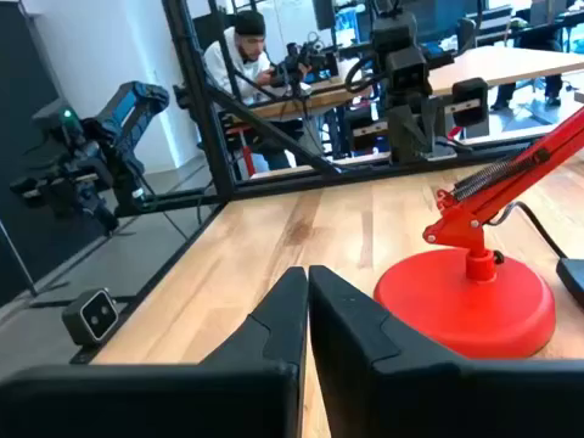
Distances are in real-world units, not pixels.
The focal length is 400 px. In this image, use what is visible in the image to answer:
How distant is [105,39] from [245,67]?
246.9 centimetres

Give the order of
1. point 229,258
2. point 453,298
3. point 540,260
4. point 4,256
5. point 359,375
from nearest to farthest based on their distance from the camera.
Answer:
point 359,375 < point 453,298 < point 540,260 < point 229,258 < point 4,256

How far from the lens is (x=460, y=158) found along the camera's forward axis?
2.253ft

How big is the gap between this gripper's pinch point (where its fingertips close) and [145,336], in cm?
35.1

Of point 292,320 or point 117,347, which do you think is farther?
point 117,347

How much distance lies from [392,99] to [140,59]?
13.429 ft

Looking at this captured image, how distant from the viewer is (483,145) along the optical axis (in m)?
0.731

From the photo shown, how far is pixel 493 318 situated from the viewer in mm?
301

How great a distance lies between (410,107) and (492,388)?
0.515 meters

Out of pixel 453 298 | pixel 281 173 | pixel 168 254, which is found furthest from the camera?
pixel 281 173

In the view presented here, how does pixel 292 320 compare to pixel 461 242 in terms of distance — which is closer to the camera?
pixel 292 320

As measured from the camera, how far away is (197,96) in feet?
2.374

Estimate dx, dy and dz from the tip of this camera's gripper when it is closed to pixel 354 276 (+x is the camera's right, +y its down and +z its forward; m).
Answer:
(0.059, 0.043, 0.317)

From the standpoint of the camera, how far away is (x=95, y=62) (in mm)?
3974

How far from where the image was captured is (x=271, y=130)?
0.754 m

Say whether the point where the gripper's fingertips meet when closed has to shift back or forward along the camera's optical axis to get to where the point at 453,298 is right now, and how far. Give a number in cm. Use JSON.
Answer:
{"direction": "forward", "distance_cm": 21.8}

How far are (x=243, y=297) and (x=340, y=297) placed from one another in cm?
36.2

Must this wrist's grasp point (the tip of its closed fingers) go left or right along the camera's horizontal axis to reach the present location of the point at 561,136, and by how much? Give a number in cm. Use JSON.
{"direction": "right", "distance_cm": 17.0}

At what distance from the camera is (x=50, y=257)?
2.702 meters

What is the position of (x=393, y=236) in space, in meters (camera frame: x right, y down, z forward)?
(0.125, 0.022, 0.493)

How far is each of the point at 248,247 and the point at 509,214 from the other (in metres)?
0.331

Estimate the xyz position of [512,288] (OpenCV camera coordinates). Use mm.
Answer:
(177, 56, 321)

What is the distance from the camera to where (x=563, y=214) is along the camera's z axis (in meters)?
0.456

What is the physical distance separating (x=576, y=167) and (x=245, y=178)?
1.948ft

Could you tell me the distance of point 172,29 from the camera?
2.244 feet

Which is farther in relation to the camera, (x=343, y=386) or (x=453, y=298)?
(x=453, y=298)

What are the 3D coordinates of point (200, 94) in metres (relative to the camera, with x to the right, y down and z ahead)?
(-0.169, -0.229, 0.722)
